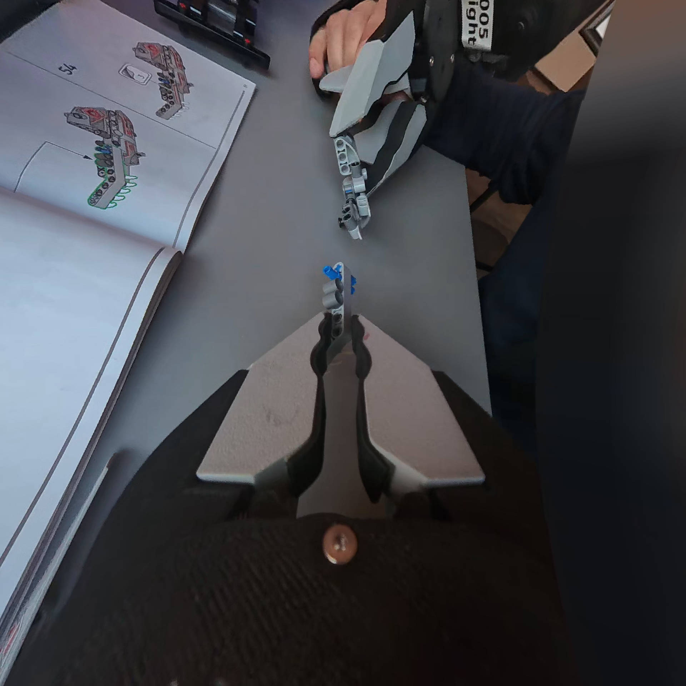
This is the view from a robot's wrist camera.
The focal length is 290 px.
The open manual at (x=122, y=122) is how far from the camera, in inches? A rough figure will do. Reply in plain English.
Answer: The camera sees the open manual at (x=122, y=122) at a depth of 7 in.
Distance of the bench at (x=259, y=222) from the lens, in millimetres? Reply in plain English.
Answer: From where the picture was taken, the bench at (x=259, y=222) is about 201 mm away.
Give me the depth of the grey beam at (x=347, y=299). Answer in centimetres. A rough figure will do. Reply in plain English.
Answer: Along the camera's viewing axis, the grey beam at (x=347, y=299) is 15 cm out.
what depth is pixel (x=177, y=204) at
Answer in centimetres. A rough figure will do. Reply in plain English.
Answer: The camera is separated from pixel (x=177, y=204) by 17 cm.
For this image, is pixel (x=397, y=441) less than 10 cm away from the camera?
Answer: yes
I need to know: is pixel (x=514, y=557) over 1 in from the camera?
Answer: yes
